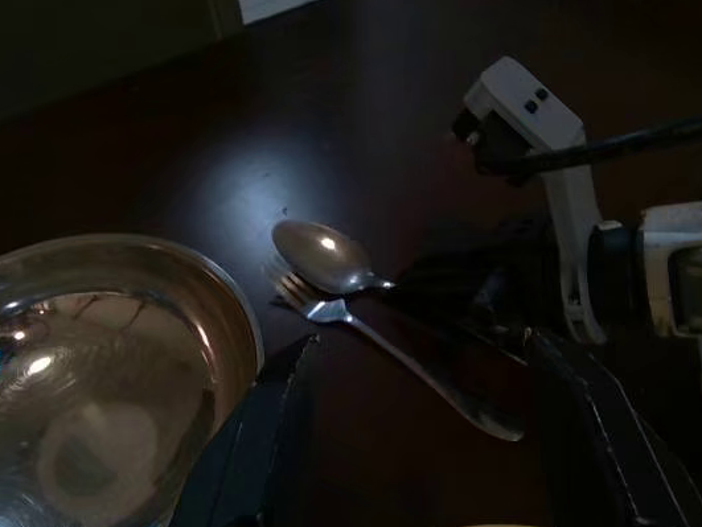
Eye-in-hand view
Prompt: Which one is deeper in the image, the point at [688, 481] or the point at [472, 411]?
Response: point at [472, 411]

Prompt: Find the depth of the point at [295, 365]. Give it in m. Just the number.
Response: 0.093

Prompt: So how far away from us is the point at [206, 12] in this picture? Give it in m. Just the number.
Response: 0.864

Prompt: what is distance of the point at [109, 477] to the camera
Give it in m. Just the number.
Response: 0.224

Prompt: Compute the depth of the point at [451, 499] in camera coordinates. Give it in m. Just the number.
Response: 0.234

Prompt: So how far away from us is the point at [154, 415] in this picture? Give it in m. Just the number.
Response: 0.238

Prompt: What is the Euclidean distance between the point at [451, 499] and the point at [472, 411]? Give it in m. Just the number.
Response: 0.044

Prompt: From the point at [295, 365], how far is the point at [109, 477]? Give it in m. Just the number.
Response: 0.174

